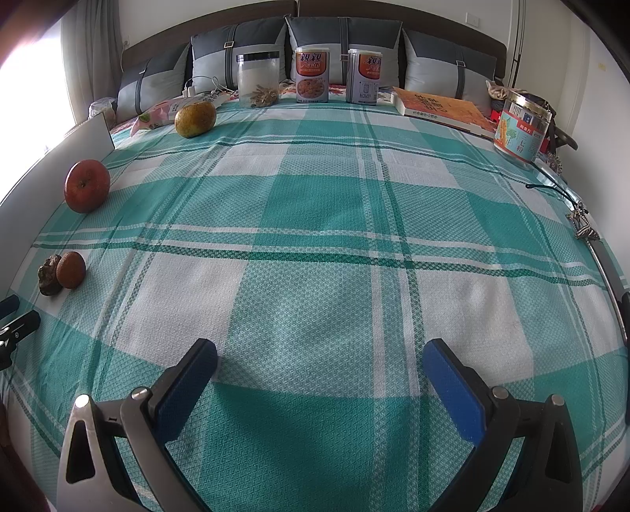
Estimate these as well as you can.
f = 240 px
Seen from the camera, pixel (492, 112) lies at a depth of 83.6 centimeters.
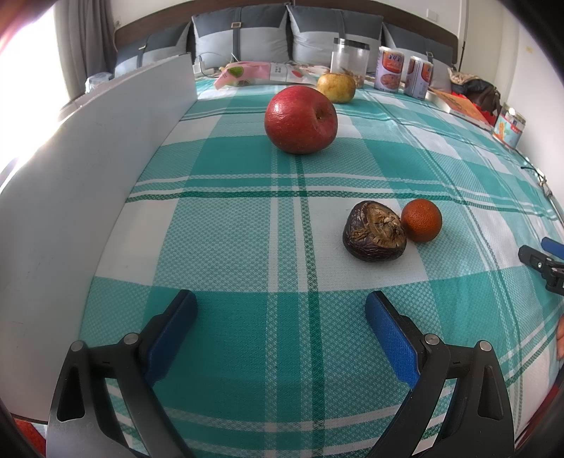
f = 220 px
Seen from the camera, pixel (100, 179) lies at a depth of 12.7 centimeters.
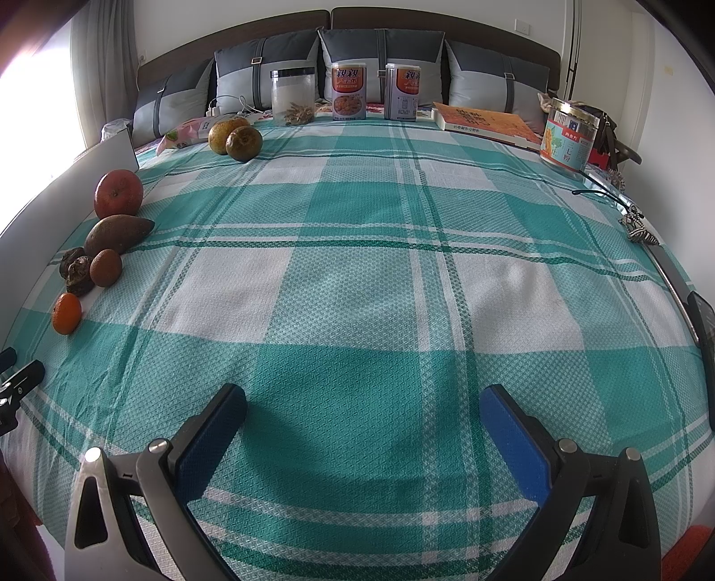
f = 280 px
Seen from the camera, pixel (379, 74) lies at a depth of 87.0 centimeters.
